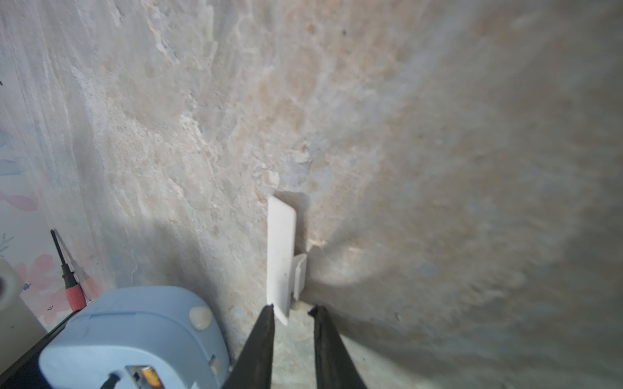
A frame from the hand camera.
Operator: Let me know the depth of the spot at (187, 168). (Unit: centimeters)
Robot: 12.0
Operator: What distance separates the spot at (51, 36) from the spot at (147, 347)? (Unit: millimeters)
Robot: 219
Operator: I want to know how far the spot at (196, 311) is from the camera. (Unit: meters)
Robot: 0.133
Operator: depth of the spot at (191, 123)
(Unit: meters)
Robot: 0.107
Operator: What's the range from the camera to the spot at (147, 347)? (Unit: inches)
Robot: 4.2
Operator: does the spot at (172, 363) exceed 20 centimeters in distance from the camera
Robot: no
